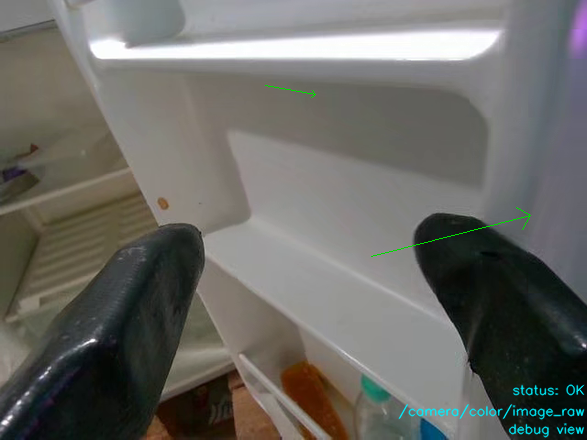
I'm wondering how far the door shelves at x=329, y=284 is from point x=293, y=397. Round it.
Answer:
31 cm
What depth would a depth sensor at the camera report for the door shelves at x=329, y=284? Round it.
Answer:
31 cm
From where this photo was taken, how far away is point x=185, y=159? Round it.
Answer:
37 cm
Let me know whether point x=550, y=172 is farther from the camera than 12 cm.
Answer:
No
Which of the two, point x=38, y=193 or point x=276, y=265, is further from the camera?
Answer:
Point x=38, y=193
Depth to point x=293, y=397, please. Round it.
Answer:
54 cm
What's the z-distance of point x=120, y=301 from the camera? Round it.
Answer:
6 cm
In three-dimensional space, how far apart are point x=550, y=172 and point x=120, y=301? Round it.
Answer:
9 cm
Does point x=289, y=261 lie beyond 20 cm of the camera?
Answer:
Yes
